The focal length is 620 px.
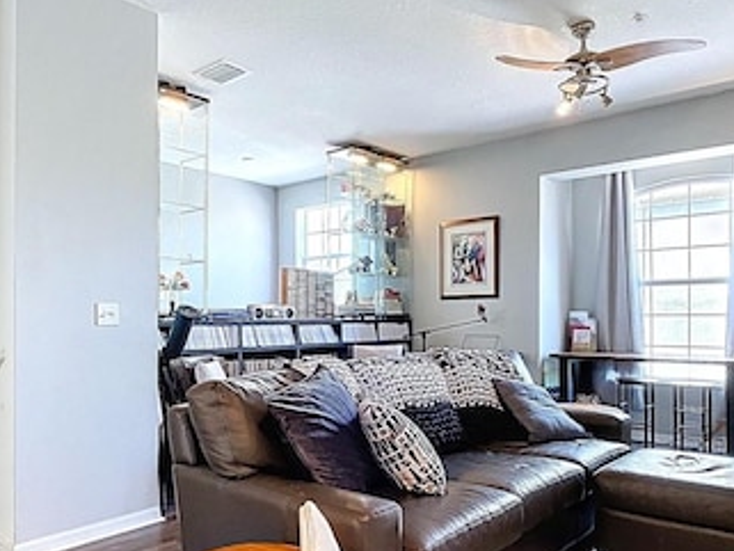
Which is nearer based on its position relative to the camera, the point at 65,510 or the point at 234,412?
the point at 234,412

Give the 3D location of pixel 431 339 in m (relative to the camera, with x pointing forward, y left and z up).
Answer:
(6.47, -0.66, -0.68)

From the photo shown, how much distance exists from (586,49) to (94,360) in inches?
137

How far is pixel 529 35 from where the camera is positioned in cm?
391

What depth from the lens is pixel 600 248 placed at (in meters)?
6.22

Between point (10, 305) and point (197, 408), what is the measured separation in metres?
1.29

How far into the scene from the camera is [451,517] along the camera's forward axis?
216 cm

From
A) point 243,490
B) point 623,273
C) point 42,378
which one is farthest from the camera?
point 623,273

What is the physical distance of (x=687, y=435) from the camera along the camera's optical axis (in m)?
5.69

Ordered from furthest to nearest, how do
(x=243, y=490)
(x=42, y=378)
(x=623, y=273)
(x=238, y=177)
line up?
(x=238, y=177) → (x=623, y=273) → (x=42, y=378) → (x=243, y=490)

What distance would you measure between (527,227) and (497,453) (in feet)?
10.5

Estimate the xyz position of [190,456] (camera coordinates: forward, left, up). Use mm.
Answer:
(2578, 743, -766)

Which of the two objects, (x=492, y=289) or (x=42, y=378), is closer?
(x=42, y=378)

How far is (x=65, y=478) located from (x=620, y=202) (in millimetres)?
5262

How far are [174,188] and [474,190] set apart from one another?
298 cm

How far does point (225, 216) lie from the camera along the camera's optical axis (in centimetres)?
761

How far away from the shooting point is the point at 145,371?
3.61 meters

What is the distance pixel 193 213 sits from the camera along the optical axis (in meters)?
4.80

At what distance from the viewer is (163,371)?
13.0ft

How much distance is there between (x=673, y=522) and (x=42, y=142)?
3510mm

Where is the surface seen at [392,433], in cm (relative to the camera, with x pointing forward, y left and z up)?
(243, -10, -63)

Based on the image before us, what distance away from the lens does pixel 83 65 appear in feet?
11.2

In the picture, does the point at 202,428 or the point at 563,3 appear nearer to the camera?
the point at 202,428
